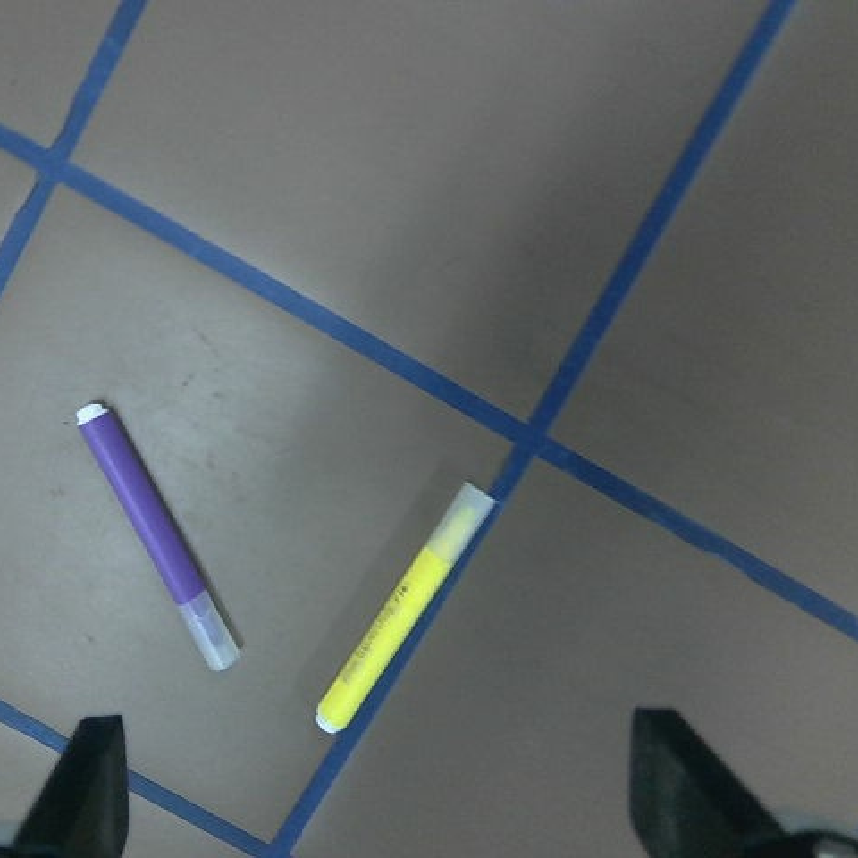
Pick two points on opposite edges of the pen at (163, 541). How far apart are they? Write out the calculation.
Actual size ≈ 13.5 cm
Endpoints: (88, 404), (230, 665)
Size in the image = √((230 - 88)² + (665 - 404)²) = 297 px
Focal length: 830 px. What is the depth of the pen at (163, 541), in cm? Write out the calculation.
Depth = focal length · actual size / size in the image = 830 · 13.5 / 297 = 37.7 cm
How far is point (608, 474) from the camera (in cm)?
37.6
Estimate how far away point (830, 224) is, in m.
0.36
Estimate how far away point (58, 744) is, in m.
0.40
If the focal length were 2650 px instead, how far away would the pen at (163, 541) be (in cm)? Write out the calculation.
Depth = focal length · actual size / size in the image = 2650 · 13.5 / 297 = 120.5 cm
